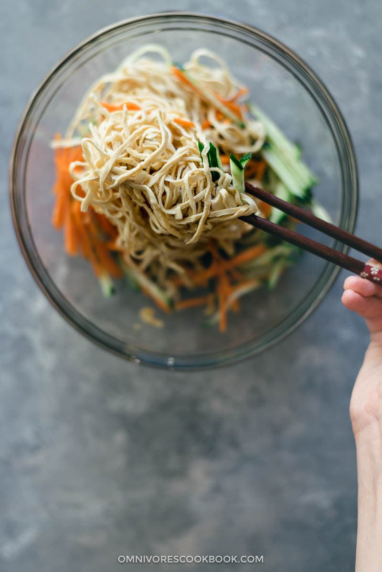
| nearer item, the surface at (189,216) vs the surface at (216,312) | surface at (189,216) |
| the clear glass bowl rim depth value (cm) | 54.9 |
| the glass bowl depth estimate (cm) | 57.6 |
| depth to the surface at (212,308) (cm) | 58.0 |
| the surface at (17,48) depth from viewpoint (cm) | 60.4 |
